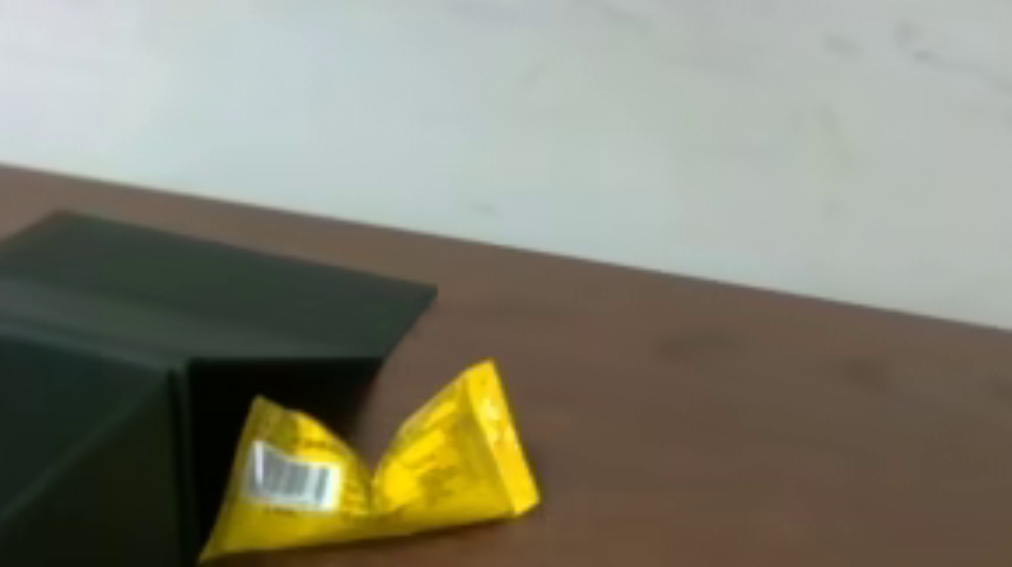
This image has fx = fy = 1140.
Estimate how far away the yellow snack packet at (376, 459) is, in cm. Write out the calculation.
Actual size ≈ 9.9 cm
Edges: (228, 485), (518, 436)
Size in the image = √((518 - 228)² + (485 - 436)²) = 294 px
Distance = focal length · actual size / size in the image = 1140 · 9.9 / 294 = 38.4 cm
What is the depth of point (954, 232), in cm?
60.6
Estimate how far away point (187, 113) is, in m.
0.613
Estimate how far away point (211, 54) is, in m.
0.597
